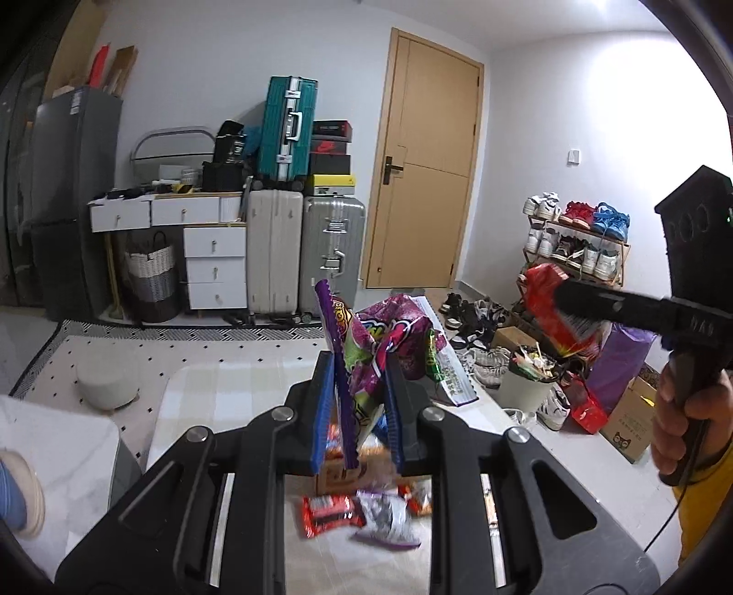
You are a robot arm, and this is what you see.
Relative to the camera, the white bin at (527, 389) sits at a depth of 1.3 metres.
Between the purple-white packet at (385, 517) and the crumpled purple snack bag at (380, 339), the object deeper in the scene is the purple-white packet.
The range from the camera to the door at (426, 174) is 3.0 metres.
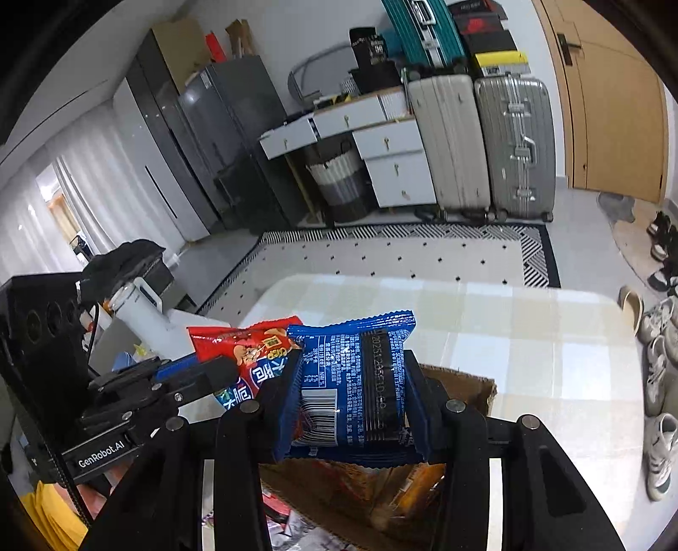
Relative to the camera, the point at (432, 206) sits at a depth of 1.5 metres.
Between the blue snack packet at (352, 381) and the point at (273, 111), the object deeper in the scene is the point at (273, 111).
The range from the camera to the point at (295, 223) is 2.1 metres.
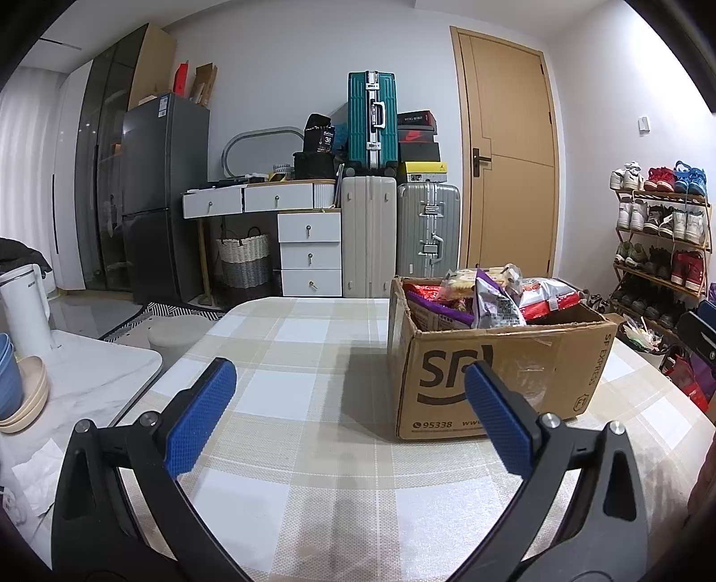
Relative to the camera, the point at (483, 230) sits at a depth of 2.5 metres.
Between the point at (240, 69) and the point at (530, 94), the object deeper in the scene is the point at (530, 94).
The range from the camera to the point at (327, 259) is 1.8 metres.
